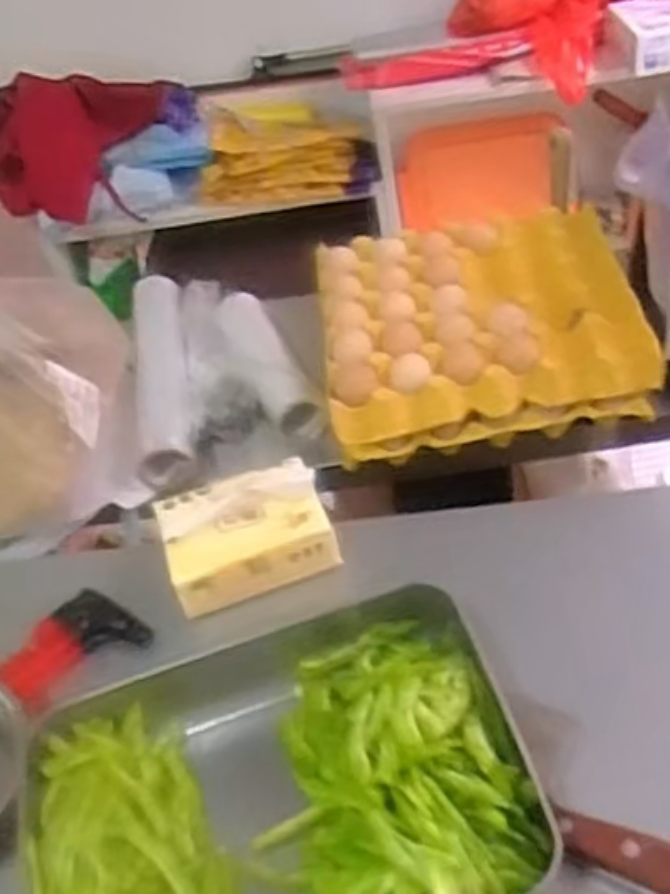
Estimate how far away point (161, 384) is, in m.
0.99
